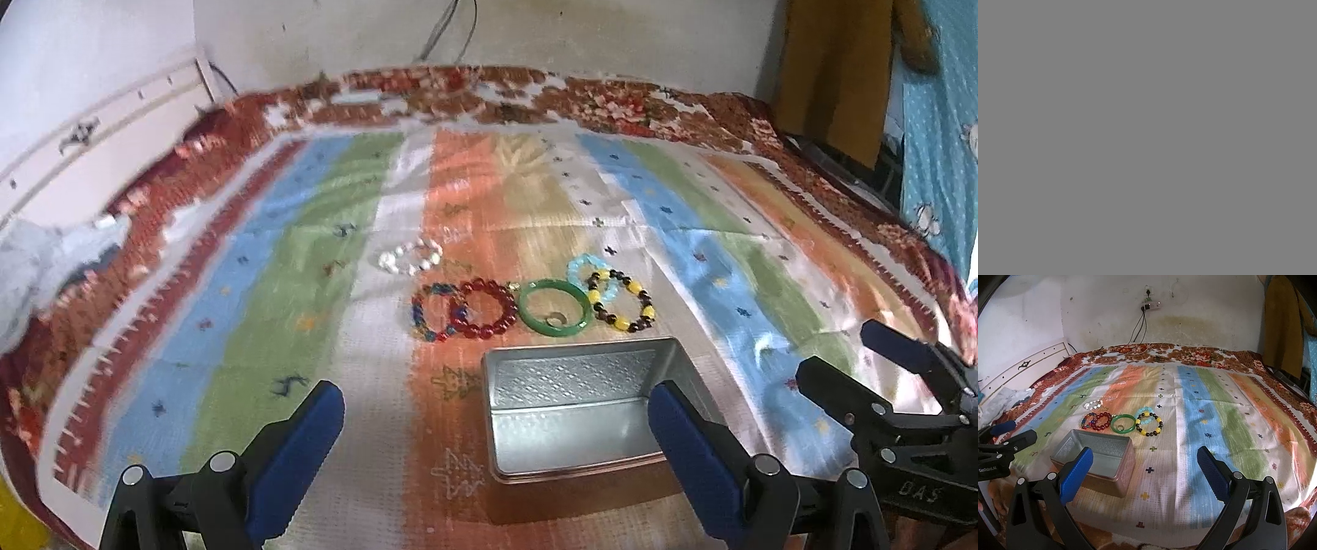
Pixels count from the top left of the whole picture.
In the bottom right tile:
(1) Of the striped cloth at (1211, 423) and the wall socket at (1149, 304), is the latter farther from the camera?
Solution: Yep.
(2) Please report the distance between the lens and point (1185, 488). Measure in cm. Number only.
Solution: 20.3
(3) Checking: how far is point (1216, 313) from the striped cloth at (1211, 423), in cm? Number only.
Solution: 107.6
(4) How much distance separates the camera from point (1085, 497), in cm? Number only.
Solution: 18.5
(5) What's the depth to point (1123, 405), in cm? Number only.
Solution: 43.9
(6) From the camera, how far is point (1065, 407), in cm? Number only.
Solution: 45.4
